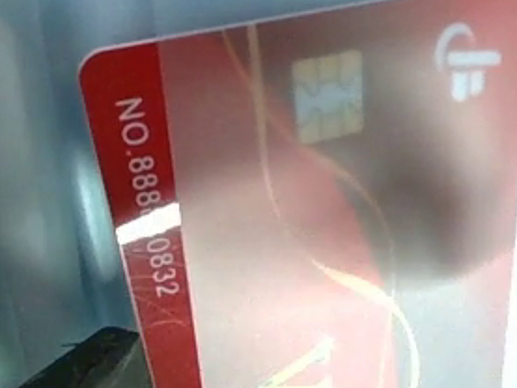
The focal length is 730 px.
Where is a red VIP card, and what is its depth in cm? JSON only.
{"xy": [331, 219], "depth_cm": 9.1}
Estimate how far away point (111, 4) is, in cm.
7.1
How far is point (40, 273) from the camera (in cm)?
8.0
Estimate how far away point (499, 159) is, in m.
0.098
